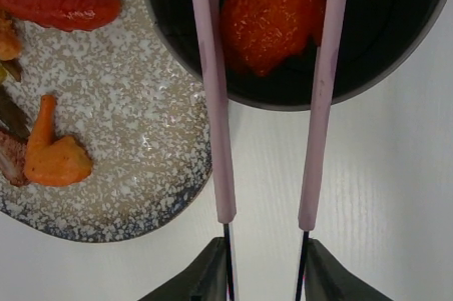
Q: Would the red sausage at (67, 8) be cut away before the middle if you cropped the photo bit by bit from its left side?
A: Yes.
Q: Moving sideways, through which edge could the red sausage at (67, 8) leave the frame after the shorter trip: left or right?
A: Left.
Q: In standard image coordinates, is the x value of the speckled plate at (131, 105) less than half the image width?
A: Yes.
